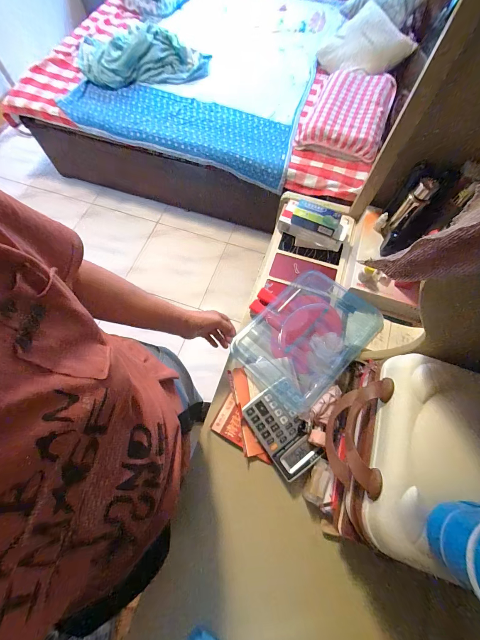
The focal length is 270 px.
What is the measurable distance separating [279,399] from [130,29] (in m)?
2.48

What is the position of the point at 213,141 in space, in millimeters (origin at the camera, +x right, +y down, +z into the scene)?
(-141, -956, 1421)

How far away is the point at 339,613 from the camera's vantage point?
496 millimetres

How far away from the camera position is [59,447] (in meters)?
0.20

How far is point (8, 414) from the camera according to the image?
6.75 inches

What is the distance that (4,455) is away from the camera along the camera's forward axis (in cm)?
17.0

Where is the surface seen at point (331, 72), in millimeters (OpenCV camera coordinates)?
(530, -1424, 1531)

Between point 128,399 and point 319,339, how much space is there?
47.6 cm

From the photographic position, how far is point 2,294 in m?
0.17

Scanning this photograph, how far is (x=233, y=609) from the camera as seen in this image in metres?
0.51

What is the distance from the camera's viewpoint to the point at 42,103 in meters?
1.54

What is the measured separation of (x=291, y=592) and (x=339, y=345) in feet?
1.64

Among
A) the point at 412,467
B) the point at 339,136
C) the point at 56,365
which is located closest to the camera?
the point at 56,365

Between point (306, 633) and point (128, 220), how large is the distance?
2.18 m

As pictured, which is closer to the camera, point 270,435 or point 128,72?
point 270,435

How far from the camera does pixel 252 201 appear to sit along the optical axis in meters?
1.72

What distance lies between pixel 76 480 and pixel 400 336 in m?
0.69

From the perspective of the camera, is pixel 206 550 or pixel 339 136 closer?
pixel 206 550

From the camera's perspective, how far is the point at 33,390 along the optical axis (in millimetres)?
188

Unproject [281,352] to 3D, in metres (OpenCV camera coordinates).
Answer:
(0.098, 0.078, 0.632)

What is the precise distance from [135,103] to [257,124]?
732 millimetres

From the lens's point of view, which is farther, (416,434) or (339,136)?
(339,136)

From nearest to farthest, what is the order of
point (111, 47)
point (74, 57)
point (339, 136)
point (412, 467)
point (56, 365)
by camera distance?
point (56, 365) → point (412, 467) → point (339, 136) → point (111, 47) → point (74, 57)
